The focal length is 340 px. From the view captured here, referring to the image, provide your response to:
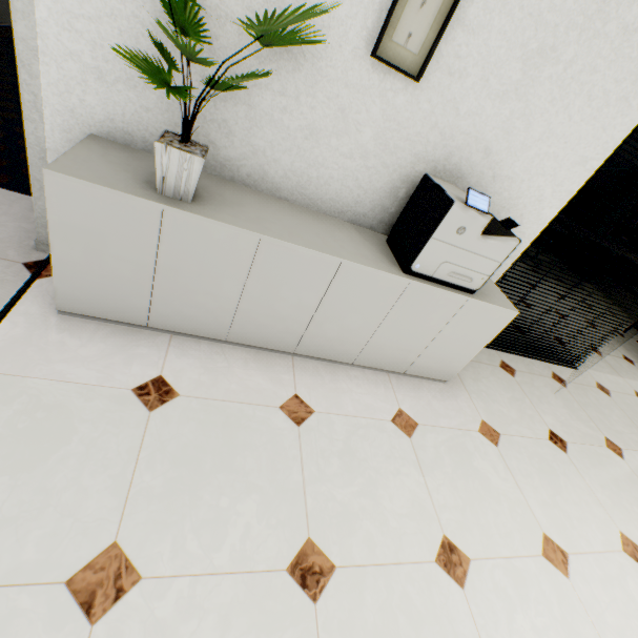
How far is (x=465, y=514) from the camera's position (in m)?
1.88

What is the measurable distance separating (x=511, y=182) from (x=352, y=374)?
1609mm

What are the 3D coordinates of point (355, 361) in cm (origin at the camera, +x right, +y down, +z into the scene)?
(25, 29, 233)

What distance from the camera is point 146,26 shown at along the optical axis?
1.42m

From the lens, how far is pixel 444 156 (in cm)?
196

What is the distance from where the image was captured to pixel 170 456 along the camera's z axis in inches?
58.6

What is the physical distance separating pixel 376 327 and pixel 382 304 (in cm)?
19

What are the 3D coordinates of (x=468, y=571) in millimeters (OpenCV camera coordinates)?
(726, 1227, 1652)

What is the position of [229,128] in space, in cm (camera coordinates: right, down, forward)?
(-46, -98, 172)

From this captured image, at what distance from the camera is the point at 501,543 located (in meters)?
1.84

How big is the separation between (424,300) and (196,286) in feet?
4.26

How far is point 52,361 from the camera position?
1582 mm

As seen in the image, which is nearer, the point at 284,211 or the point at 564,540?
the point at 284,211

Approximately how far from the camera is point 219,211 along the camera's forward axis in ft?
5.21

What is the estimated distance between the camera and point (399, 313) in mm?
2071

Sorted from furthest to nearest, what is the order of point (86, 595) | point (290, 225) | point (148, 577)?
point (290, 225)
point (148, 577)
point (86, 595)

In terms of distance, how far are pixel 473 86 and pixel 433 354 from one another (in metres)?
1.60

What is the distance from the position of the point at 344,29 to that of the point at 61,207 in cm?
147

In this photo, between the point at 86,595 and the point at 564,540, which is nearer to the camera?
the point at 86,595

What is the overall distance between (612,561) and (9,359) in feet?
11.3

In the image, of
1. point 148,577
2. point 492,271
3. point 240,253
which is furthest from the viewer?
point 492,271

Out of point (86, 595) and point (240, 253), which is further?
point (240, 253)

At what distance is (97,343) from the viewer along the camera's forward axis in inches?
68.5
